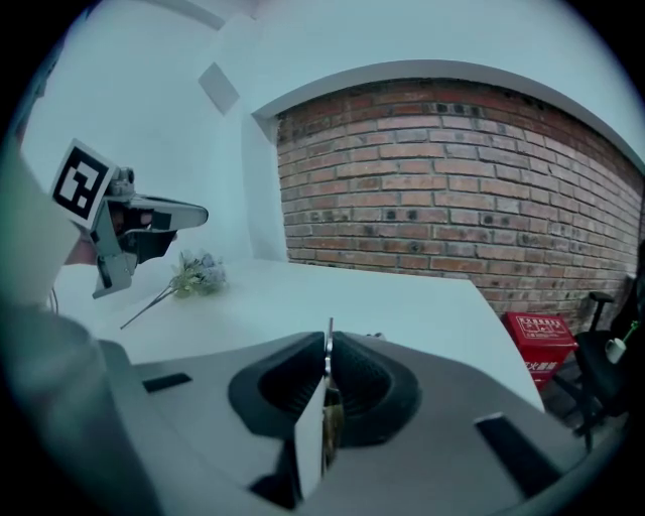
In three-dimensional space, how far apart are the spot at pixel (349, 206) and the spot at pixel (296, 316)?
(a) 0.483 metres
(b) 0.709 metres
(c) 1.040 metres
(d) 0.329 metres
(a) 0.483 metres
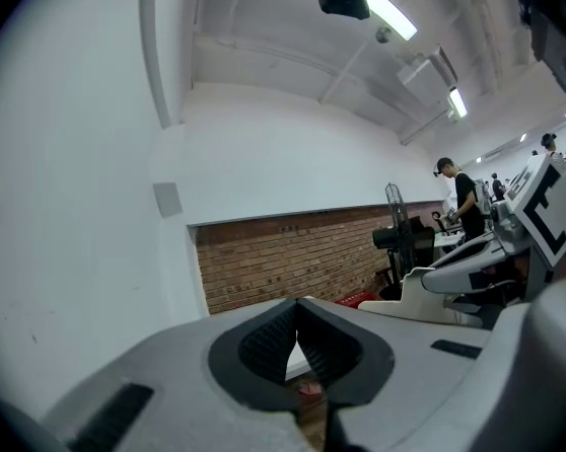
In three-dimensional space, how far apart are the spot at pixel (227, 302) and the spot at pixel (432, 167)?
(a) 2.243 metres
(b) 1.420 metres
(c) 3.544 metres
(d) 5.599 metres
(d) 5.599 metres
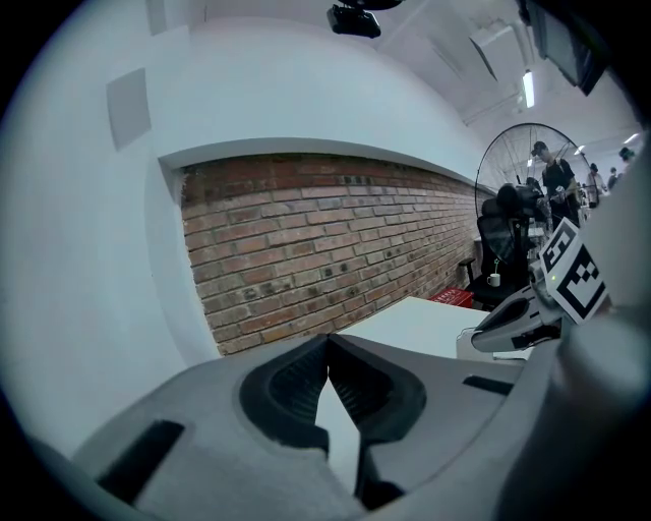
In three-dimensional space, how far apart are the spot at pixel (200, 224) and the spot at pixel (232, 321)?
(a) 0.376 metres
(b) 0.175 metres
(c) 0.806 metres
(a) 0.376 metres
